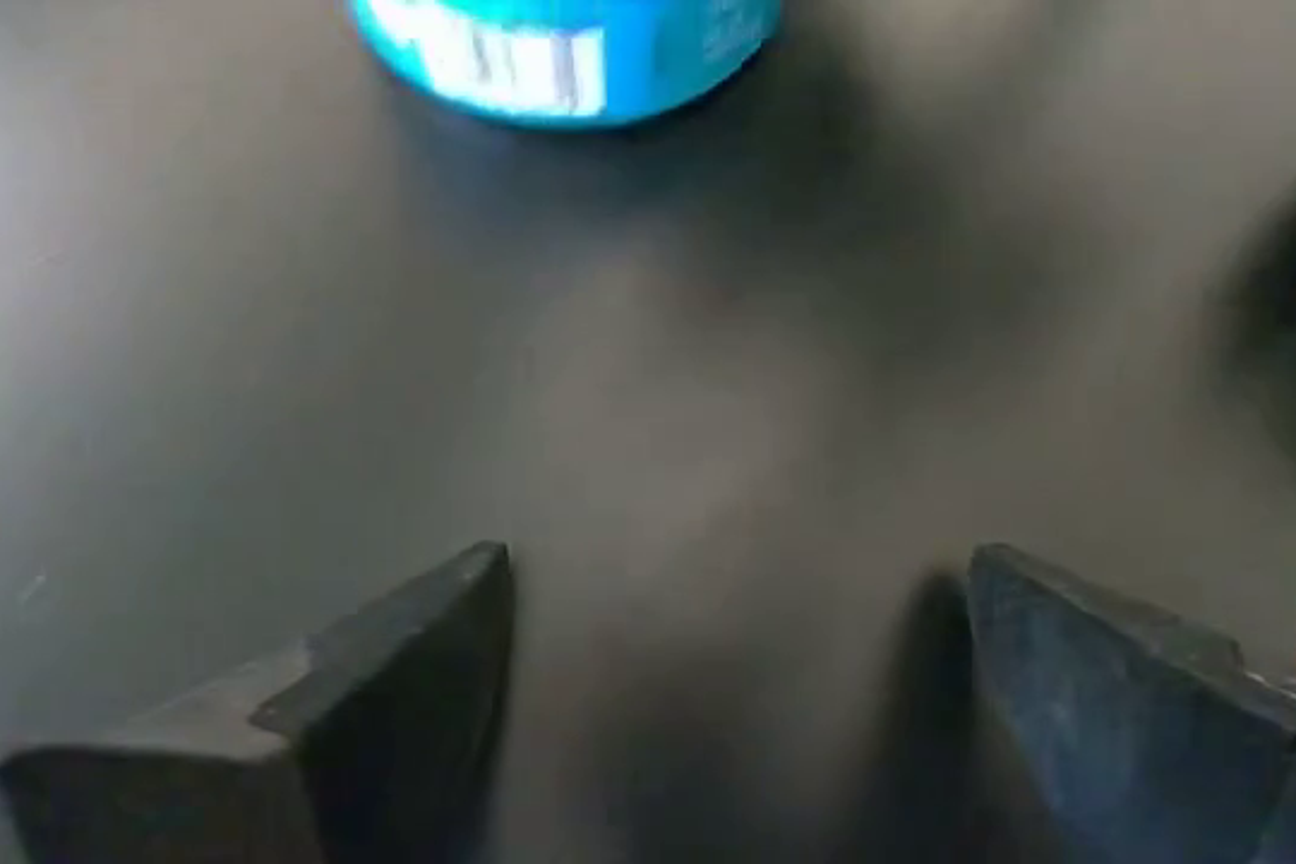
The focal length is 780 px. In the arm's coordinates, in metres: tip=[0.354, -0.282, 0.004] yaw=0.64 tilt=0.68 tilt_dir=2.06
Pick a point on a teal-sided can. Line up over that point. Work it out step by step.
Teal-sided can: pixel (577, 63)
Where the gripper would land: (733, 582)
Gap right in the picture ~ -0.026 m
Gap up in the picture ~ 0.074 m
Picture right, in the arm's axes = (cos(yaw), sin(yaw)) = (cos(0.64), sin(0.64)) = (0.802, 0.597)
Picture up, in the arm's axes = (-sin(yaw), cos(yaw)) = (-0.597, 0.802)
Move = gap right * picture right + gap up * picture up = -0.026 * (0.802, 0.597) + 0.074 * (-0.597, 0.802) = (-0.065, 0.044) m
Goal = tip + move = (0.354, -0.282) + (-0.065, 0.044) = (0.289, -0.238) m
Distance to move = sqrt((-0.065)**2 + 0.044**2) = 0.078 m
Lined up before moving (within 0.02 m)? 0.078 >= 0.02, so no
